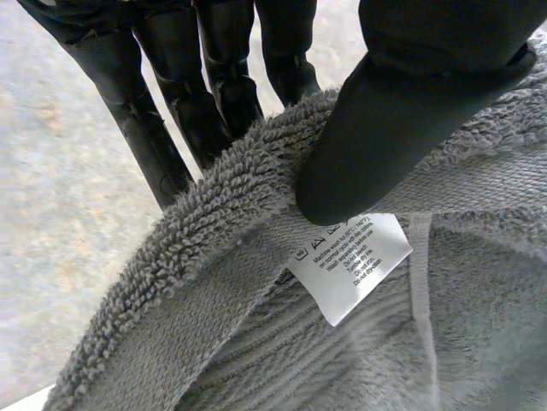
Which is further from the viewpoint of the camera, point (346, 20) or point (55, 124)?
point (346, 20)

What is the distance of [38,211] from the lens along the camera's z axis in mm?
523

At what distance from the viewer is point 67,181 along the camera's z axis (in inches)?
21.23

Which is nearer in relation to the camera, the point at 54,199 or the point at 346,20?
the point at 54,199

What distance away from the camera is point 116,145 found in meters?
0.57

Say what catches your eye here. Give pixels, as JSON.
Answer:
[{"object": "white care label", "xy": [350, 261]}]

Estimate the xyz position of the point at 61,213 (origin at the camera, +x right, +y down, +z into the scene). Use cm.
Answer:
(-34.3, 0.9, 53.7)

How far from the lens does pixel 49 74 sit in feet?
1.72

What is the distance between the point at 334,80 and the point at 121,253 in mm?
581

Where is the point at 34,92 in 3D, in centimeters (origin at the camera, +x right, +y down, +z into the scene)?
(-37.3, -18.0, 51.7)

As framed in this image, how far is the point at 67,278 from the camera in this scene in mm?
542

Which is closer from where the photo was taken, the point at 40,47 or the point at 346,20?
the point at 40,47

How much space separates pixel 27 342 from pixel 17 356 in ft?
0.08

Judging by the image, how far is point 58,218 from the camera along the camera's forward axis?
0.54 meters

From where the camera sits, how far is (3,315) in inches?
19.94

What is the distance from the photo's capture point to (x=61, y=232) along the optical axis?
0.54m

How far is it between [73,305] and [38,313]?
0.05 metres

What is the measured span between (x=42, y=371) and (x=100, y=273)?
170 mm
